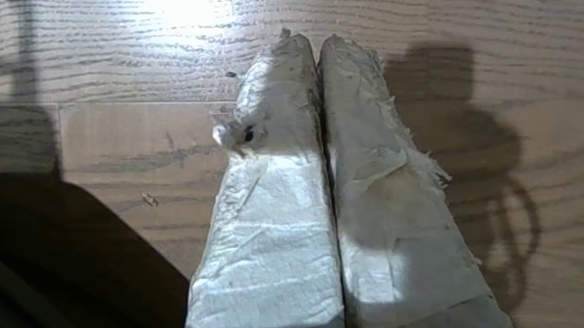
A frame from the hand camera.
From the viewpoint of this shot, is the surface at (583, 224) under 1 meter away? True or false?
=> true
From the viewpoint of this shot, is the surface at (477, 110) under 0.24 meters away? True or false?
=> false
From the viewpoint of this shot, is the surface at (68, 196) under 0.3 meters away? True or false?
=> false
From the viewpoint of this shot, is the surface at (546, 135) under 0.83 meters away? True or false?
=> true
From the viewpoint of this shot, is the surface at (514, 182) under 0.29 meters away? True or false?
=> false
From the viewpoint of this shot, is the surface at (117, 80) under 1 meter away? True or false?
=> true
